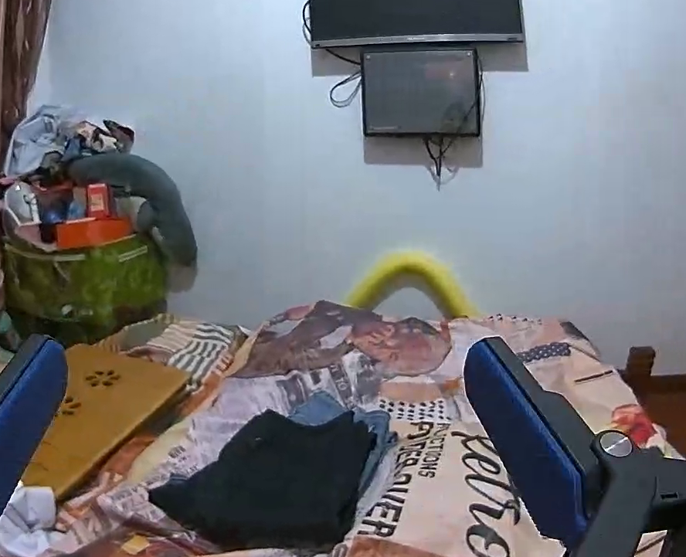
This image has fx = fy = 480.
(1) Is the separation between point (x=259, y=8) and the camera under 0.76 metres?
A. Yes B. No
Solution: B
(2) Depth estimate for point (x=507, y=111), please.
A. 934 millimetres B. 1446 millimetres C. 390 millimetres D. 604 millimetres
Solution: B
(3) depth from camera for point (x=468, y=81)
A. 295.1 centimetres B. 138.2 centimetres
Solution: B
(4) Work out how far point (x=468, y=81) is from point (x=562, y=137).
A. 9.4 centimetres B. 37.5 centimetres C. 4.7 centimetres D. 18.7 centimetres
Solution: B
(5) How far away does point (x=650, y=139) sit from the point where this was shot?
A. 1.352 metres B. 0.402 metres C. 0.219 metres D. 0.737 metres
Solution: A
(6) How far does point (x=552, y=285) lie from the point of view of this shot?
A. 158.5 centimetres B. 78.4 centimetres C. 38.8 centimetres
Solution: A
